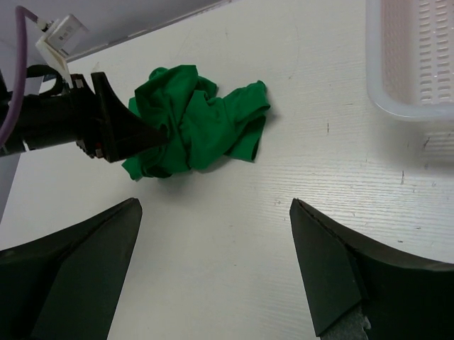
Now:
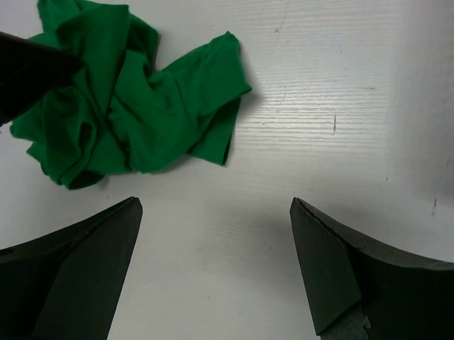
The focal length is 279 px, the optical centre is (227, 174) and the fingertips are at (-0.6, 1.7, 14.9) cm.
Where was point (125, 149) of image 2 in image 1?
[187, 150]
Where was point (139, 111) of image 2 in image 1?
[199, 121]
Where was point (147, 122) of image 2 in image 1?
[203, 128]
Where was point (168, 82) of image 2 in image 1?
[218, 102]
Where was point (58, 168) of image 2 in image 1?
[142, 160]
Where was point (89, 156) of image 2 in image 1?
[163, 153]
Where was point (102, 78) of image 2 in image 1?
[179, 103]
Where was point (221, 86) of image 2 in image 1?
[250, 104]
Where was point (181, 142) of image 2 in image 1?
[223, 140]
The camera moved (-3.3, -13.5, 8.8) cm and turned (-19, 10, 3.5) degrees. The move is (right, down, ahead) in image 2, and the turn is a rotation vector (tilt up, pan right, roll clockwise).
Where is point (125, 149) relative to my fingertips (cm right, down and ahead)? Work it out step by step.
In image 1: (187, 150)
Lens distortion: small
Corrected for the turn = (187, 150) rotated by (19, -10, -3.5) degrees = (124, 51)
Shift in y = 51 - 149 = -98 px
Pixels from centre = 51 - 174 = -123 px
Depth = (focal length * move down - pixels from centre * move ahead) / shift = (279 * (-13.5) - (-123) * 8.8) / (-98) = (-3766.5 - (-1082.4)) / (-98) = -2684.1 / (-98) = 27.4 cm
Right of the camera = (x - centre x) * depth / focal length = (125 - 227) * 27.4 / 279 = -10.0 cm
Down from the camera = (y - centre y) * depth / focal length = (149 - 174) * 27.4 / 279 = -2.5 cm
From the fingertips = (right, down, depth) - fingertips = (-10.0, -2.5, 27.4) - (-0.6, 1.7, 14.9) = (-9.4, -4.2, 12.5) cm
Is that point where the fingertips would close? no
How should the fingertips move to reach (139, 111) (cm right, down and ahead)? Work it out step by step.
In image 1: (199, 121)
Lens distortion: small
Corrected for the turn = (199, 121) rotated by (19, -10, -3.5) degrees = (134, 14)
Shift in y = 14 - 111 = -97 px
Pixels from centre = 14 - 174 = -160 px
Depth = (focal length * move down - pixels from centre * move ahead) / shift = (279 * (-13.5) - (-160) * 8.8) / (-97) = (-3766.5 - (-1408)) / (-97) = -2358.5 / (-97) = 24.3 cm
Right of the camera = (x - centre x) * depth / focal length = (139 - 227) * 24.3 / 279 = -7.7 cm
Down from the camera = (y - centre y) * depth / focal length = (111 - 174) * 24.3 / 279 = -5.5 cm
From the fingertips = (right, down, depth) - fingertips = (-7.7, -5.5, 24.3) - (-0.6, 1.7, 14.9) = (-7.1, -7.2, 9.4) cm
Is that point where the fingertips would close? no
